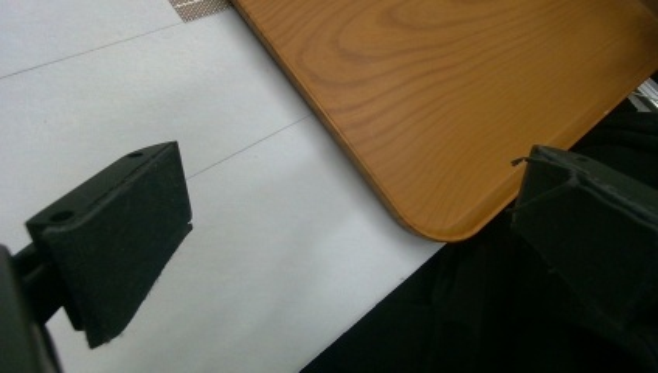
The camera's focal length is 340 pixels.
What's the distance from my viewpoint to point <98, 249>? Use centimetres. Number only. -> 6.0
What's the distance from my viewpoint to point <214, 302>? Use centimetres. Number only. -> 15.2
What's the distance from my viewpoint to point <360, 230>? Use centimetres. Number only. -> 18.3
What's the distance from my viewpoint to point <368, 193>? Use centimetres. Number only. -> 19.3
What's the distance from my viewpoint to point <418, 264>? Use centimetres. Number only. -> 18.4
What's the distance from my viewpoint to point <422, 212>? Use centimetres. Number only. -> 19.3
